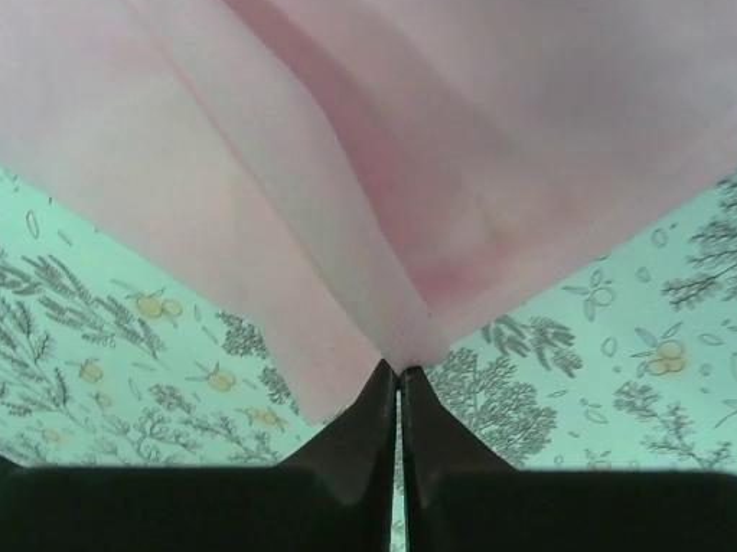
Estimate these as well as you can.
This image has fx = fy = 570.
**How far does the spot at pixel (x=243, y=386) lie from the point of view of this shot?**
Close to 267 mm.

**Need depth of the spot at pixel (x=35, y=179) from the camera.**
Maybe 225 mm.

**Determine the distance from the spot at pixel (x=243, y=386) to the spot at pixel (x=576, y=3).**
The distance is about 206 mm.

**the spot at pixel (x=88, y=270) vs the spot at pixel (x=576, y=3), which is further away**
The spot at pixel (x=88, y=270), by depth.

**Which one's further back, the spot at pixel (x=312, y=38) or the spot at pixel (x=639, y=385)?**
The spot at pixel (x=639, y=385) is the farther one.

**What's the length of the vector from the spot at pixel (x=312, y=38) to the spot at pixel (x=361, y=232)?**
About 66 mm.

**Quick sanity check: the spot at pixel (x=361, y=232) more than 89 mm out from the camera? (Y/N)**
Y

